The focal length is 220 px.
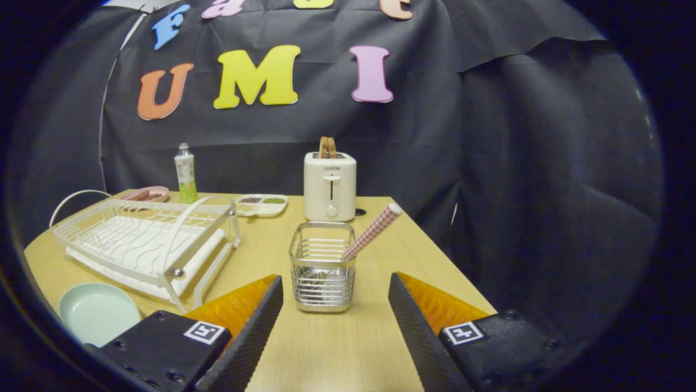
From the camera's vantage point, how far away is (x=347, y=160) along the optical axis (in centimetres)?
49.2

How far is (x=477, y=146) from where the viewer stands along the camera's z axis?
75.3 centimetres

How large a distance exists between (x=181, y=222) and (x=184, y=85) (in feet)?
2.89

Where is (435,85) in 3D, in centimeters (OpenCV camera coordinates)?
(38.3, -53.7, 78.0)

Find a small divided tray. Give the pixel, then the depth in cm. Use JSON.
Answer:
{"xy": [262, 204], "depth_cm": 60.5}

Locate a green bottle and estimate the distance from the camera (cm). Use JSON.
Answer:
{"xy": [185, 174], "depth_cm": 51.9}

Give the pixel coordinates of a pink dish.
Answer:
(147, 194)

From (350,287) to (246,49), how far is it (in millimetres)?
999

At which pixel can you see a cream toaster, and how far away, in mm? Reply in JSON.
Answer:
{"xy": [330, 186], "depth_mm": 491}

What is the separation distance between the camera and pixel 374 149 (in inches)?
32.91

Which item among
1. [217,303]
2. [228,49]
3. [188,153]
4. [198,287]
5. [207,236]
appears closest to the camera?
[217,303]

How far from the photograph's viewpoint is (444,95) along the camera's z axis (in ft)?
2.61

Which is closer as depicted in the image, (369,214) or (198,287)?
(198,287)

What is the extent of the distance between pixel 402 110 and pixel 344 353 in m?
0.88

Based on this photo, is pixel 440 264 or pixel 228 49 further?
pixel 228 49

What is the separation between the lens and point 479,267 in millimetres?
713

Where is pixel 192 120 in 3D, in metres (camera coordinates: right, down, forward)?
(-0.636, -0.357, 0.691)

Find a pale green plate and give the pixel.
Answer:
(97, 311)

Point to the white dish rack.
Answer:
[148,244]

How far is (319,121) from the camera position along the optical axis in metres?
0.78

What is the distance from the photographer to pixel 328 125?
2.578ft

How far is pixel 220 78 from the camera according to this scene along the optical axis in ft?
2.17

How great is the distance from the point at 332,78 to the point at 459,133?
592 mm
